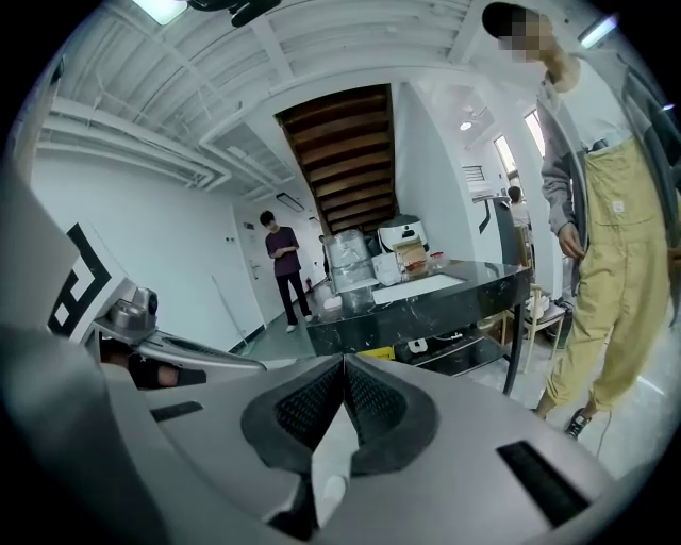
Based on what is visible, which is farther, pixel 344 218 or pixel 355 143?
pixel 344 218

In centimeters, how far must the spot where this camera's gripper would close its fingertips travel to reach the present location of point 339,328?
51.6

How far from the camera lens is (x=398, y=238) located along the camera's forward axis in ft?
6.097

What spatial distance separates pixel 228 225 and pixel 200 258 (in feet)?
2.574

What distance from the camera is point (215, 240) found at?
184.9 cm

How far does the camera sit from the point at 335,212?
9.020 feet

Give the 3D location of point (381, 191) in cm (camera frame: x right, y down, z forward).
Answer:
(59.1, -137.3, 242.5)

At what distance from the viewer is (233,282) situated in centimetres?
204.5

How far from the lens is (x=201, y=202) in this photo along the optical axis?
5.420ft

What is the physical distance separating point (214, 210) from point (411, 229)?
2.729 m

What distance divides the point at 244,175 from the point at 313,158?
52.36 inches

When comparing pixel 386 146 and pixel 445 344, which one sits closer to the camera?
pixel 445 344

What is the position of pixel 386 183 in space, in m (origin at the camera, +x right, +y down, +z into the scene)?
(0.682, -1.505, 2.400)

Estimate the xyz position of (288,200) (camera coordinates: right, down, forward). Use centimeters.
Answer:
(-120.2, -158.8, 315.3)

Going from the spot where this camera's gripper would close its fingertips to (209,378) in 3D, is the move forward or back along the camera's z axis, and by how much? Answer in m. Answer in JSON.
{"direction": "back", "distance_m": 0.026}

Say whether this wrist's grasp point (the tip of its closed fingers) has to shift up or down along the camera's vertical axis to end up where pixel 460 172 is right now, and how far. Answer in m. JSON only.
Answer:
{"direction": "up", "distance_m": 0.929}

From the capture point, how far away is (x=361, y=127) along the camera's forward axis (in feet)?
5.039

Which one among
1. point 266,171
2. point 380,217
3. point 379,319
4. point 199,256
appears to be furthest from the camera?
point 380,217

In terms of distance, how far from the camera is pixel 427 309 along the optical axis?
0.552 meters

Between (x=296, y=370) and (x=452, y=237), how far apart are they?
176.3 cm

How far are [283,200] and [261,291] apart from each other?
1900 mm

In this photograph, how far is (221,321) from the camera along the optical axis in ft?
5.543

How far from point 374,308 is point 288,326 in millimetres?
1905

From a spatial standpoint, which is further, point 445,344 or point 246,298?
point 246,298

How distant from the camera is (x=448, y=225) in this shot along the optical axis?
1406 mm

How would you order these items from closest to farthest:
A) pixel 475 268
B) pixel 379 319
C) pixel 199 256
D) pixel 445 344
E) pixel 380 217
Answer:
pixel 379 319
pixel 475 268
pixel 445 344
pixel 199 256
pixel 380 217

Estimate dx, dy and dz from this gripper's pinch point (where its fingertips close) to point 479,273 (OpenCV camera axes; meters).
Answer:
(0.671, -0.063, 0.558)
